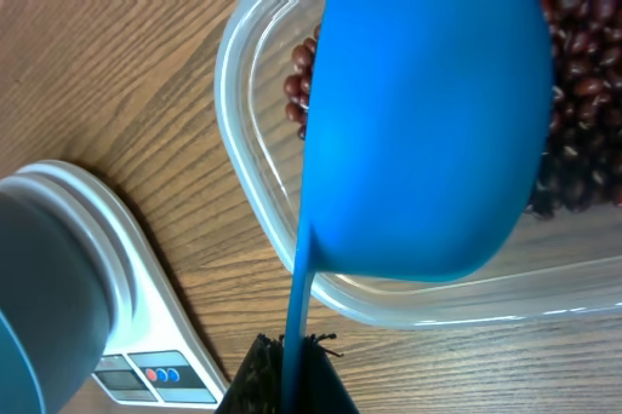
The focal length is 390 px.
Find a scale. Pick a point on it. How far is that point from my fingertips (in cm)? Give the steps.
Where the fingertips would meet: at (296, 360), depth ≈ 9.5 cm
Scale: at (157, 371), depth ≈ 30.8 cm
Ahead = object depth - fingertip depth = 30.8 - 9.5 = 21.3 cm
Right of the fingertips ≈ -11.0 cm
Down from the fingertips ≈ 8.7 cm
Total distance = √(ahead² + right² + down²) = √(21.3² + (-11.0)² + 8.7²) = 25.5 cm
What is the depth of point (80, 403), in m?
0.45
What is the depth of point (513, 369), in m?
0.19
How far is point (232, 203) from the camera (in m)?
0.23
